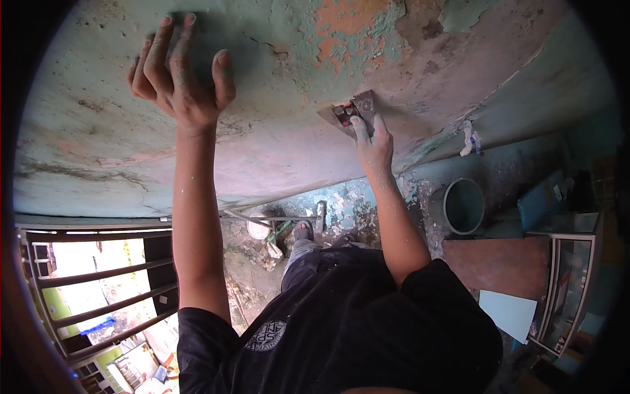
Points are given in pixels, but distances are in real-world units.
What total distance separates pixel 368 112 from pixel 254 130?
0.20 m

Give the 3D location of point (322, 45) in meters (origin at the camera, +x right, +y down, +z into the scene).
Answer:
(-0.001, -0.153, 0.170)

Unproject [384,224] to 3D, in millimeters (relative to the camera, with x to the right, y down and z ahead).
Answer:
(121, 63, 379)

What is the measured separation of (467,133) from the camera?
46.6 centimetres

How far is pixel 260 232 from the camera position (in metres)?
1.36

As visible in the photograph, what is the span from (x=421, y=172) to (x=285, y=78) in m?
1.42

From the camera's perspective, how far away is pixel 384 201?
14.10 inches

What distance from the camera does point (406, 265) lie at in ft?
1.18

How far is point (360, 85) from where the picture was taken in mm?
265

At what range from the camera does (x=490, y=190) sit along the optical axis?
1350mm

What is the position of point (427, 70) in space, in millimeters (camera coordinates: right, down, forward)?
(156, -181, 231)

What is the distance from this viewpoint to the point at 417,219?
4.517ft

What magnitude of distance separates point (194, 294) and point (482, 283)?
64.10 inches

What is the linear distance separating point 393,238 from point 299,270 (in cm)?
32.5

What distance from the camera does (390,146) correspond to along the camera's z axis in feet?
1.09

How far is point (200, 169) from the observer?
21.3 cm
